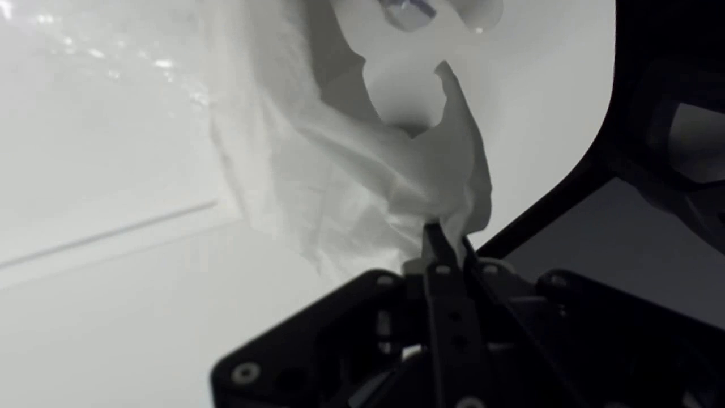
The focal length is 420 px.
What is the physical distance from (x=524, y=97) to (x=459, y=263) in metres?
0.359

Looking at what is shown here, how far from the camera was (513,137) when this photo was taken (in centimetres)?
47.4

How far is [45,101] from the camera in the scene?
0.229m

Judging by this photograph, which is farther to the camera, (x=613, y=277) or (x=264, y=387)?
(x=613, y=277)

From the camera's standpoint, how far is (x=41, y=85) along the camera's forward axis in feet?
0.731

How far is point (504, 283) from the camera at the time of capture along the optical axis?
12.1 centimetres

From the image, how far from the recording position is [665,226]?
4.291 feet

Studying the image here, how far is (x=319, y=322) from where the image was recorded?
0.101m

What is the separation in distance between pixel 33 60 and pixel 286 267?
1.013 feet

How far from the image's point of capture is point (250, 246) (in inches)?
17.21

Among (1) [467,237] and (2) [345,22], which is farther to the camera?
(2) [345,22]

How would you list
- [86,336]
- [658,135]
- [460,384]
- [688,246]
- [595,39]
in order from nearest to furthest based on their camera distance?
1. [460,384]
2. [595,39]
3. [86,336]
4. [658,135]
5. [688,246]

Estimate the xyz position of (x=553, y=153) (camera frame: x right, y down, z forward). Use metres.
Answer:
(0.228, -0.062, 0.506)

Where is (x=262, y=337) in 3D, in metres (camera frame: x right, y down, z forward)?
(-0.024, 0.031, 0.097)

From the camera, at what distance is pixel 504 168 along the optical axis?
1.643ft

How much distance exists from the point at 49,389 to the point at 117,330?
5.88 inches

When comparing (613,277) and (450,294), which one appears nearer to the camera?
(450,294)

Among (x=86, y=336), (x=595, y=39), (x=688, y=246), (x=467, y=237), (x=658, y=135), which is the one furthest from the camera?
(x=688, y=246)

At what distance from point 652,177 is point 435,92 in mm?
751

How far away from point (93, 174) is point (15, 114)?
2.31 inches

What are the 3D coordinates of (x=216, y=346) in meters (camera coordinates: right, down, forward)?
(-0.195, 0.185, 0.544)

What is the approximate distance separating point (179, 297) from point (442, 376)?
0.456 m

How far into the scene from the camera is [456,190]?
16.4cm
